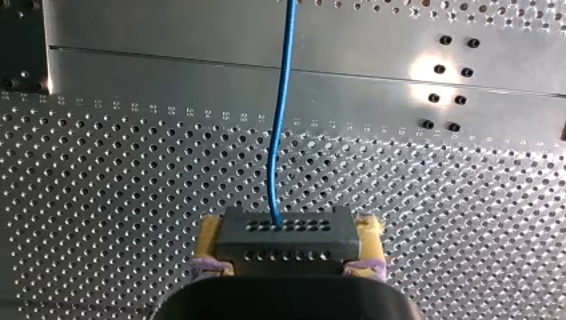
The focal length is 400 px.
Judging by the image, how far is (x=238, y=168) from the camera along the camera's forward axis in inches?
17.60

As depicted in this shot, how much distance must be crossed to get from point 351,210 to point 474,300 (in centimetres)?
20.4

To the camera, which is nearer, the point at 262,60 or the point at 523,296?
the point at 262,60

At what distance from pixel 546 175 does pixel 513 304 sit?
0.173 m

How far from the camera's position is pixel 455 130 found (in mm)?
436

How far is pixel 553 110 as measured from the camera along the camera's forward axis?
1.427 ft

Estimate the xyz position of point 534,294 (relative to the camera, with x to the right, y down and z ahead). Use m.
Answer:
(0.315, 0.155, 0.508)

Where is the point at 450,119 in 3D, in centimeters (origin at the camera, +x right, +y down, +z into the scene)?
(17.9, -5.6, 43.5)

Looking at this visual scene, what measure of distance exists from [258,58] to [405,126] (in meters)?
0.173

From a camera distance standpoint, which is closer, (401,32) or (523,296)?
(401,32)

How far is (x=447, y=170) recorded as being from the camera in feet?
1.487

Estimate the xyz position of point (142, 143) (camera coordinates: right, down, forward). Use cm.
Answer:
(-15.4, -3.0, 43.5)

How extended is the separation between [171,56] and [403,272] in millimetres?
365

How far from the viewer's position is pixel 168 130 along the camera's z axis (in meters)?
0.432

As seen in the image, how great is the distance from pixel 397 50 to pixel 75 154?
358 mm

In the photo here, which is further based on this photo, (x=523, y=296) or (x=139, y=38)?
(x=523, y=296)

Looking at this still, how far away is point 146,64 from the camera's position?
41.1 centimetres

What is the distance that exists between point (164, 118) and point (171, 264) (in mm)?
175

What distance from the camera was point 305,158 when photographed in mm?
444

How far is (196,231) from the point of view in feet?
1.533

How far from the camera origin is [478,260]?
490 millimetres
